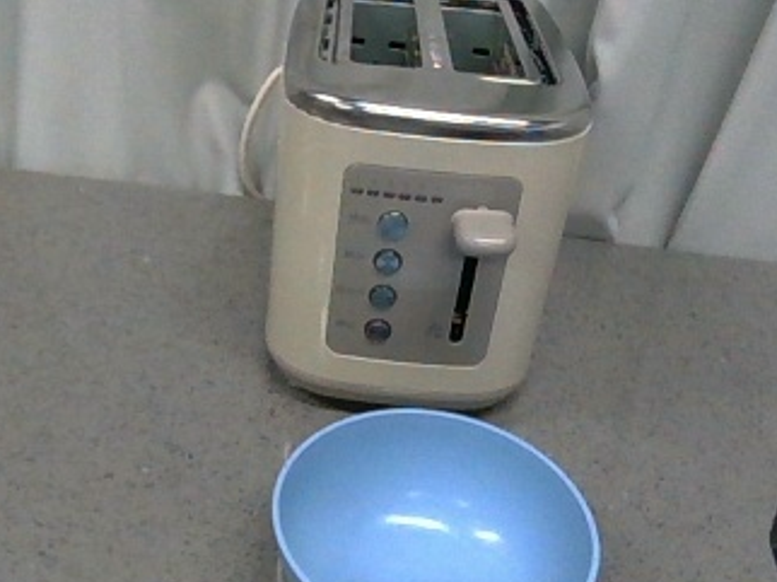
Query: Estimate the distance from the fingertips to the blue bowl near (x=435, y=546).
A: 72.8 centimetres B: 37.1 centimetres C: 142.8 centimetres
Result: B
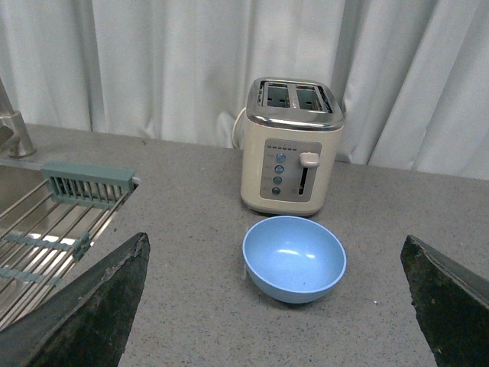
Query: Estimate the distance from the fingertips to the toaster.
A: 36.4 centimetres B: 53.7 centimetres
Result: A
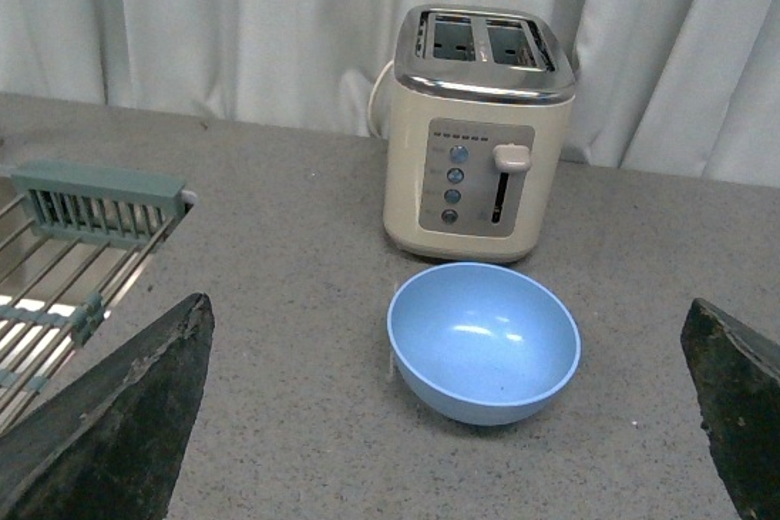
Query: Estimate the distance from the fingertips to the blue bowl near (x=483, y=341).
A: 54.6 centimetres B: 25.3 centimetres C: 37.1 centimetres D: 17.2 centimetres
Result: C
